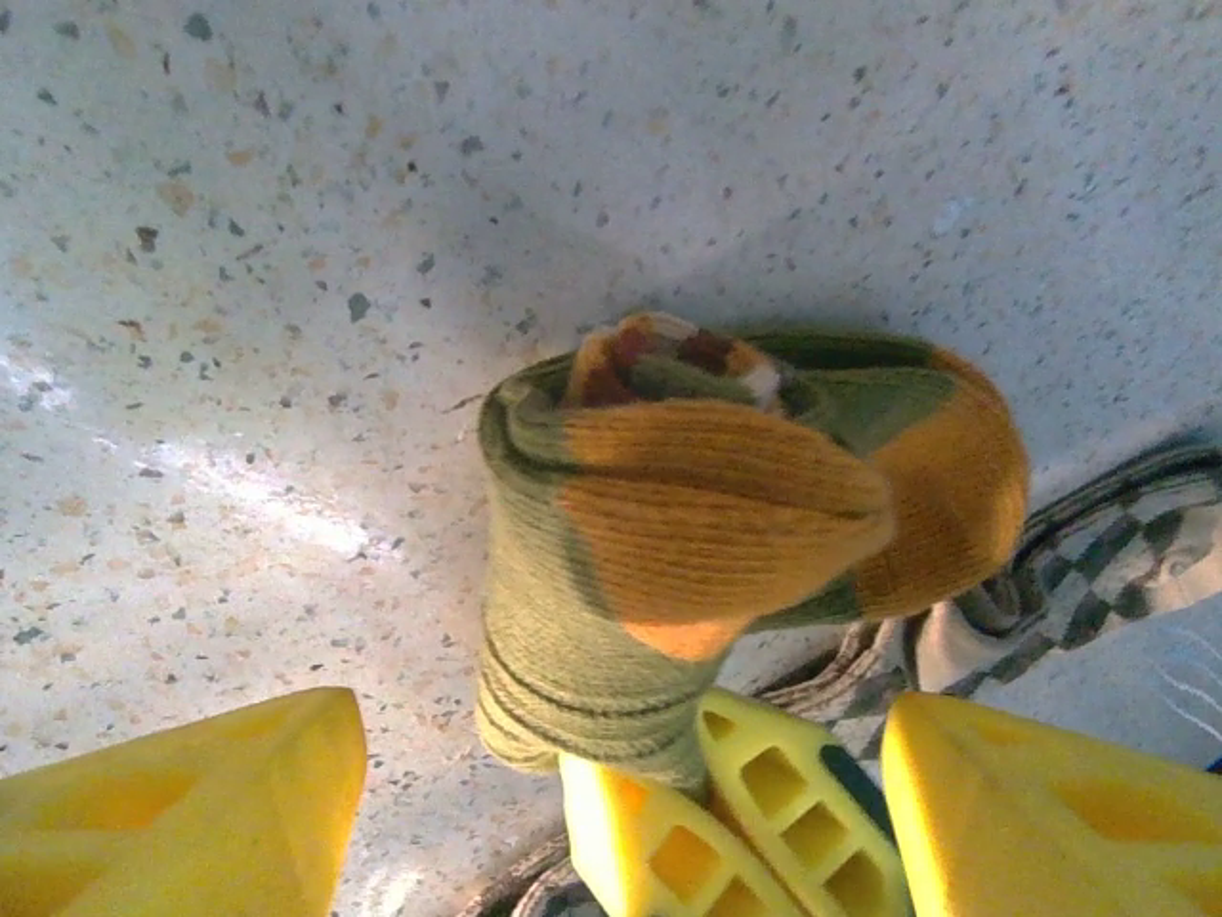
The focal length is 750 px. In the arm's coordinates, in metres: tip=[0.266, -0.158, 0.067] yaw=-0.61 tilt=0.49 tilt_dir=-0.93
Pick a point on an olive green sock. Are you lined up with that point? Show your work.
Olive green sock: pixel (650, 556)
Spot straight below the gripper: (560, 624)
Offset right in the picture ≈ 0.011 m
Offset up in the picture ≈ 0.014 m
Picture right, in the arm's axes = (cos(yaw), sin(yaw)) = (cos(-0.61), sin(-0.61)) = (0.820, -0.573)
Picture up, in the arm's axes = (-sin(yaw), cos(yaw)) = (0.573, 0.820)
Move = offset right × picture right + offset up × picture up = 0.011 × (0.820, -0.573) + 0.014 × (0.573, 0.820) = (0.017, 0.005) m
New position = tip + move = (0.266, -0.158) + (0.017, 0.005) = (0.283, -0.153) m
Length of the move = √(0.017² + 0.005²) = 0.018 m
Lined up (within 0.02 m)? 0.018 < 0.02, so yes
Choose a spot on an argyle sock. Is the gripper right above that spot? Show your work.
Argyle sock: pixel (1108, 556)
Spot straight below the gripper: (560, 624)
Offset right in the picture ≈ 0.213 m
Offset up in the picture ≈ -0.097 m (measured parallel to the ground, though from here the point appears above the landing spot)
Picture right, in the arm's axes = (cos(yaw), sin(yaw)) = (cos(-0.61), sin(-0.61)) = (0.820, -0.573)
Picture up, in the arm's axes = (-sin(yaw), cos(yaw)) = (0.573, 0.820)
Move = offset right × picture right + offset up × picture up = 0.213 × (0.820, -0.573) + (-0.097) × (0.573, 0.820) = (0.119, -0.202) m
New position = tip + move = (0.266, -0.158) + (0.119, -0.202) = (0.385, -0.360) m
Length of the move = √(0.119² + (-0.202)²) = 0.234 m
Lined up (within 0.02 m)? 0.234 ≥ 0.02, so no
